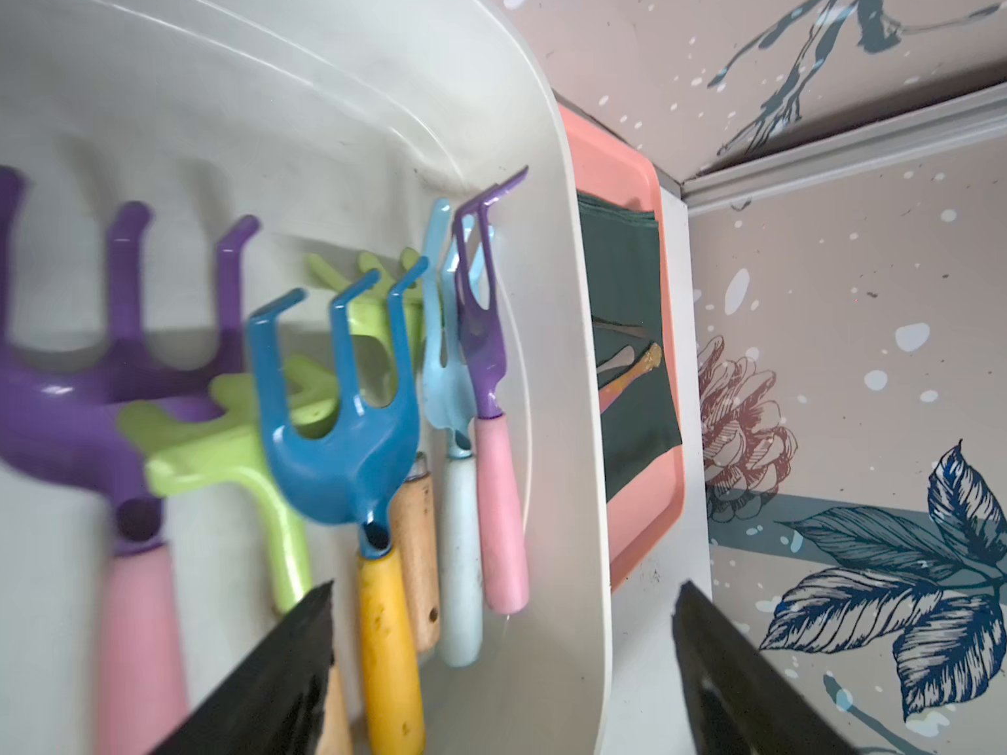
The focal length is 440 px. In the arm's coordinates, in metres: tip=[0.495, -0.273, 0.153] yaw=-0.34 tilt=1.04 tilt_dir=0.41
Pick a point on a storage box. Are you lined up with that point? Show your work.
Storage box: at (360, 70)
Where the gripper would land if lowered vertically: (287, 534)
Gap right in the picture ~ 0.021 m
Gap up in the picture ~ 0.191 m
Picture right, in the arm's axes = (cos(yaw), sin(yaw)) = (cos(-0.34), sin(-0.34)) = (0.943, -0.333)
Picture up, in the arm's axes = (-sin(yaw), cos(yaw)) = (0.333, 0.943)
Move = gap right * picture right + gap up * picture up = 0.021 * (0.943, -0.333) + 0.191 * (0.333, 0.943) = (0.083, 0.173) m
Goal = tip + move = (0.495, -0.273) + (0.083, 0.173) = (0.578, -0.100) m
Distance to move = sqrt(0.083**2 + 0.173**2) = 0.192 m
Lined up (within 0.02 m)? 0.192 >= 0.02, so no
